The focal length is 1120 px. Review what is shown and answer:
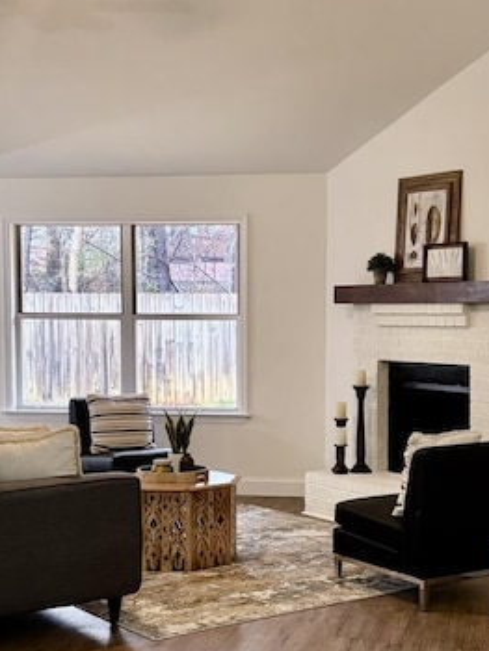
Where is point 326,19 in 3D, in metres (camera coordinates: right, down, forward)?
(0.48, -1.76, 6.64)

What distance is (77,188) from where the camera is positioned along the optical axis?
8.76 m

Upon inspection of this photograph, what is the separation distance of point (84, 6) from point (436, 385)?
3.24m

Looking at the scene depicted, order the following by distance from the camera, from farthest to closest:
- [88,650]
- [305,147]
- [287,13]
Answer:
[305,147] → [287,13] → [88,650]

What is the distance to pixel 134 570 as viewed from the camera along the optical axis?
486 cm

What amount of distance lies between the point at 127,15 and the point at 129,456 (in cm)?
274

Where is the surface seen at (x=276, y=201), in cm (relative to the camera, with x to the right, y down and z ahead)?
(24, -91, 840)

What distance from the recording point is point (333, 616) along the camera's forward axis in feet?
16.5

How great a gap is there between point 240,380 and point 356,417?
1.03 meters

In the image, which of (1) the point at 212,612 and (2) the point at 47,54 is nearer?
(1) the point at 212,612

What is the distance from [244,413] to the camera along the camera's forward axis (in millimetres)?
8443

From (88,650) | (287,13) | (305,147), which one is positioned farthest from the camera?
(305,147)

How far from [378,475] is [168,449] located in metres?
1.57

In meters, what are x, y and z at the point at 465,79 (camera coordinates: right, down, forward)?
(1.40, -1.54, 7.15)

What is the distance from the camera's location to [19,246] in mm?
8871

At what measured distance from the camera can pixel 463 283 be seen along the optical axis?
6.89 m

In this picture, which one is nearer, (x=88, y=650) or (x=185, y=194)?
(x=88, y=650)

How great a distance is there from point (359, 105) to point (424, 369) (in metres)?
1.80

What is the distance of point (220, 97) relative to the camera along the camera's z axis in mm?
7421

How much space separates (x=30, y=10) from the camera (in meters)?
6.48

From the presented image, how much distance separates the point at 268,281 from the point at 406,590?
342 centimetres

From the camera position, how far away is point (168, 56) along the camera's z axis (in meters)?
7.00

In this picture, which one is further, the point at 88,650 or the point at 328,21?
the point at 328,21
